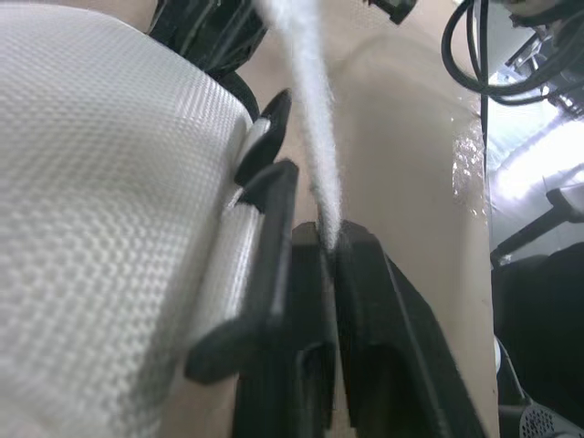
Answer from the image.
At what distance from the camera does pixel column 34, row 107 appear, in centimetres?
6 centimetres
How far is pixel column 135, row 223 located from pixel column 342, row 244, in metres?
0.04 metres
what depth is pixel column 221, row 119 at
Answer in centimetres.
9 centimetres
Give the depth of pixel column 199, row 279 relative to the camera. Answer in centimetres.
7 centimetres
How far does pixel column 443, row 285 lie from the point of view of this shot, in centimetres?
18 centimetres
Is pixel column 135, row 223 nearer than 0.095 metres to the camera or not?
yes
